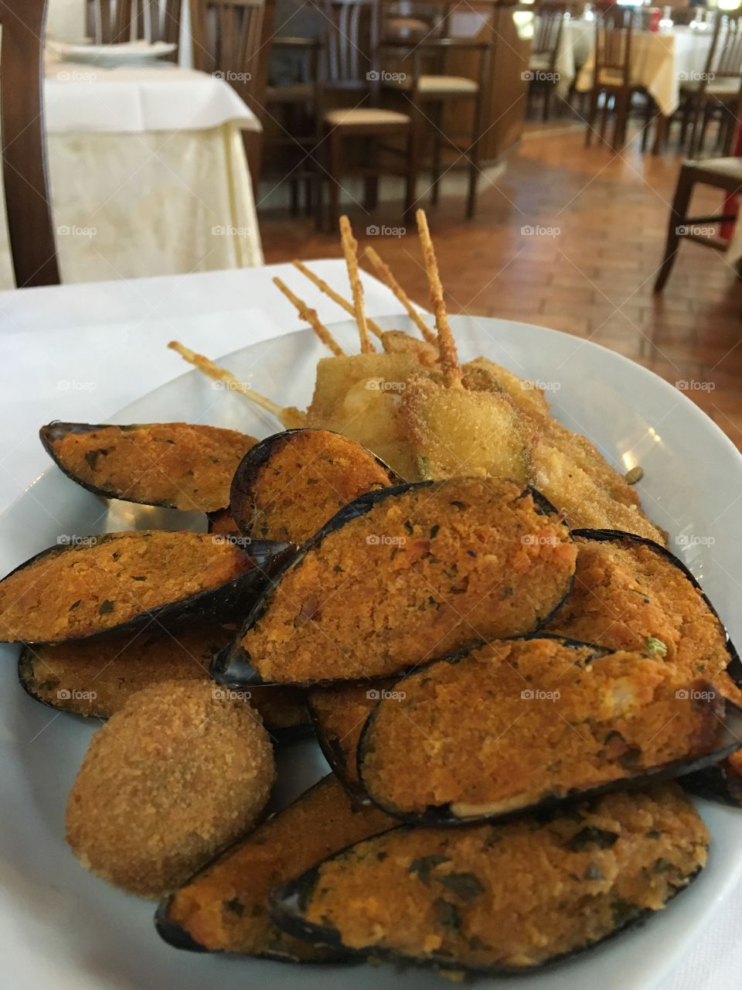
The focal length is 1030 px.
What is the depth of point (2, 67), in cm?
40.7
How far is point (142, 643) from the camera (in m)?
0.211
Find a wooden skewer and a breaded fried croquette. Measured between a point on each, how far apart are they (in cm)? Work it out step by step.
Wooden skewer: at (439, 307), depth ≈ 28.4 cm
Breaded fried croquette: at (169, 786), depth ≈ 18.1 cm
Difference in the image plane ≈ 11.6 cm
Depth difference = 28.4 − 18.1 = 10.3 cm
Distance = √(difference in the image plane² + depth difference²) = √(11.6² + 10.3²) = 15.5 cm
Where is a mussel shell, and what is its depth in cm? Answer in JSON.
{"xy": [335, 939], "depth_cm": 16.2}
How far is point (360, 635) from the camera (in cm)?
19.2
